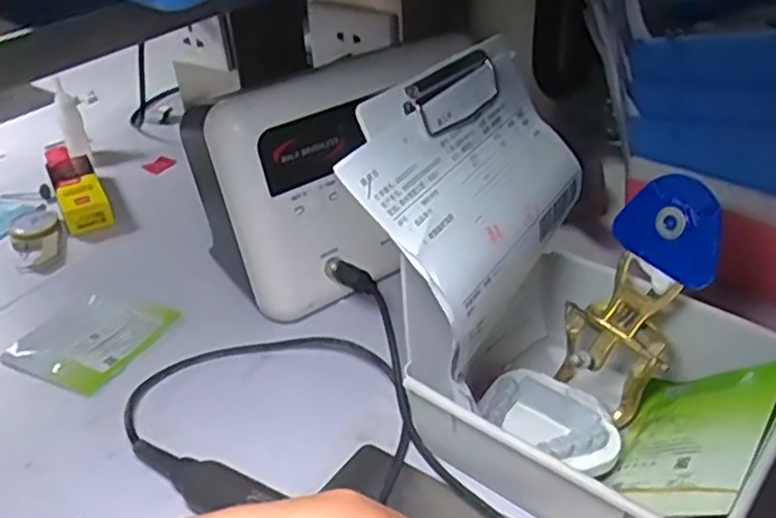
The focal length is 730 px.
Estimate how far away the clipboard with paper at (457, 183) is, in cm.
35.9
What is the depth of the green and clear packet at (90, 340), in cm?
50.8
